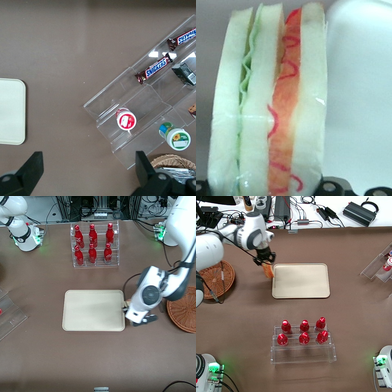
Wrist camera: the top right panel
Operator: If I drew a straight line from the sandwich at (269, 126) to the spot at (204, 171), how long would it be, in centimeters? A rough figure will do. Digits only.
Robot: 22
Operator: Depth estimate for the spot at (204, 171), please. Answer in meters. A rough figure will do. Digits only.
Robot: 0.32
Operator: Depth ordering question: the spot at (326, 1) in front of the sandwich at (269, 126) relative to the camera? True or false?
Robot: False.
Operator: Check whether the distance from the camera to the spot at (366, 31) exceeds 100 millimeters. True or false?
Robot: True.
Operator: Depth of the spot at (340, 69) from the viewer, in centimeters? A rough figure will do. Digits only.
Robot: 27
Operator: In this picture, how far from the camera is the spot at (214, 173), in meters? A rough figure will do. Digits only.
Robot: 0.12
